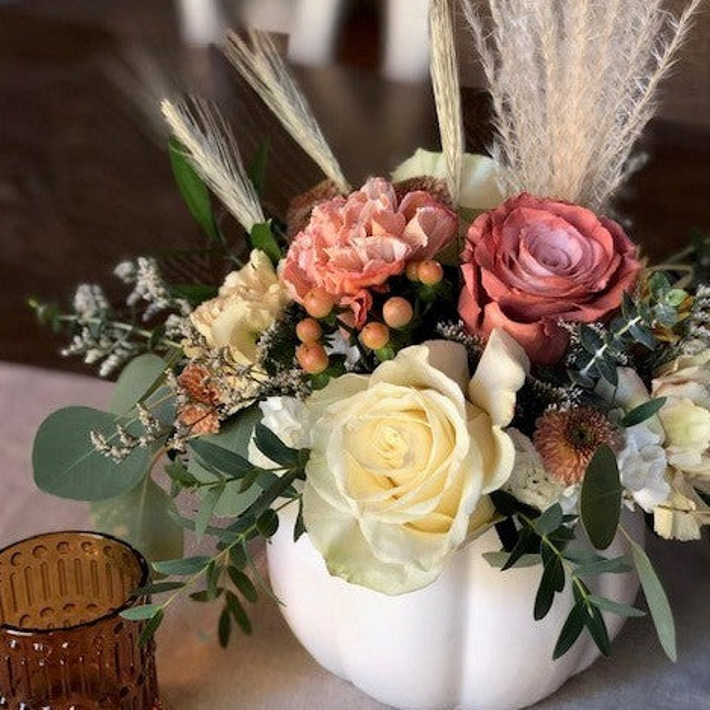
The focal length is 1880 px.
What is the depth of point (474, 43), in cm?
75.3
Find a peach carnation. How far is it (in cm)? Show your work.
Location: (365, 244)
Edge pixels: (285, 280), (445, 206)
Span in the image = √((445 - 285)² + (280 - 206)²) = 176 px
Actual span ≈ 6.7 cm
Depth = focal length · actual span / span in the image = 1880 · 6.7 / 176 = 71.6 cm
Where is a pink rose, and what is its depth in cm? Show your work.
Location: (544, 271)
Edge pixels: (462, 291), (636, 250)
Span in the image = √((636 - 462)² + (291 - 250)²) = 179 px
Actual span ≈ 6.7 cm
Depth = focal length · actual span / span in the image = 1880 · 6.7 / 179 = 70.4 cm
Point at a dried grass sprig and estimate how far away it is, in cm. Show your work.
Location: (282, 97)
Edge pixels: (235, 32), (348, 191)
Span in the image = √((348 - 235)² + (191 - 32)²) = 195 px
Actual span ≈ 8.1 cm
Depth = focal length · actual span / span in the image = 1880 · 8.1 / 195 = 78.1 cm
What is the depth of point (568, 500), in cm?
68.8
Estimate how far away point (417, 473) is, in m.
0.670
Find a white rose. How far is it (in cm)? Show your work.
Location: (409, 459)
Edge pixels: (333, 574), (494, 332)
Span in the image = √((494 - 333)² + (574 - 332)²) = 291 px
Actual span ≈ 10.4 cm
Depth = focal length · actual span / span in the image = 1880 · 10.4 / 291 = 67.2 cm
